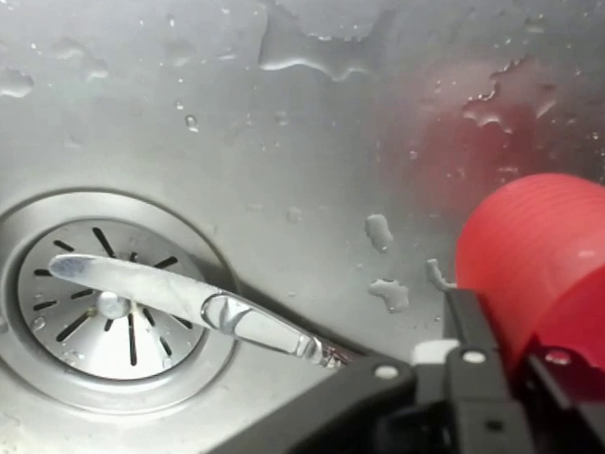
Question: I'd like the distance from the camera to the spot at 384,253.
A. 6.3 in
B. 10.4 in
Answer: B

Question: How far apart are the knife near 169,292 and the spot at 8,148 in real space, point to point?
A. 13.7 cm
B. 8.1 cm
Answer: B

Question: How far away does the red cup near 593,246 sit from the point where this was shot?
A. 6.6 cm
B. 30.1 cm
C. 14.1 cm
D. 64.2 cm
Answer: C

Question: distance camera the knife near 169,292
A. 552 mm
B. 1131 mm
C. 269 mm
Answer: C

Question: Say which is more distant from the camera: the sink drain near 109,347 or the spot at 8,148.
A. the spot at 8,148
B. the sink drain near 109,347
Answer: B

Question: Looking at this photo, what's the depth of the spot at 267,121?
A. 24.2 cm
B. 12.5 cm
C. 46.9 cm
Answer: A

